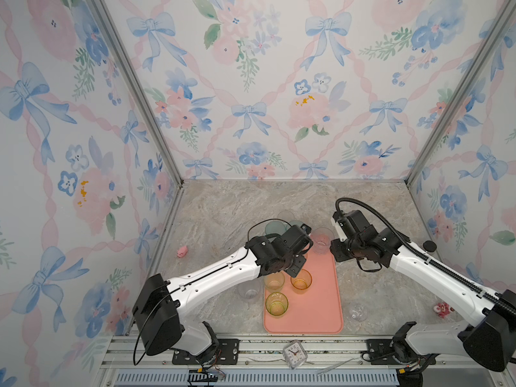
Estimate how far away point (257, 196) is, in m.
1.192
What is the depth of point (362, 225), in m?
0.612
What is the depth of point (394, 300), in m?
0.866
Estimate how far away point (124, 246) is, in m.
0.839
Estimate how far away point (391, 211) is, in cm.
113.2
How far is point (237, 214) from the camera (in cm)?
111.2
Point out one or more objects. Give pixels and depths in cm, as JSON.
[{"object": "green glass cup", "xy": [277, 303], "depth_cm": 84.6}, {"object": "clear plastic stick", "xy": [331, 368], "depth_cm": 73.2}, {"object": "small white clock", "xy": [294, 353], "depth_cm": 73.7}, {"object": "pink toy pig", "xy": [181, 252], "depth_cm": 95.6}, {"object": "jar with black lid", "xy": [430, 246], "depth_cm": 89.4}, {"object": "black corrugated cable conduit", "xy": [367, 208], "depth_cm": 56.4}]
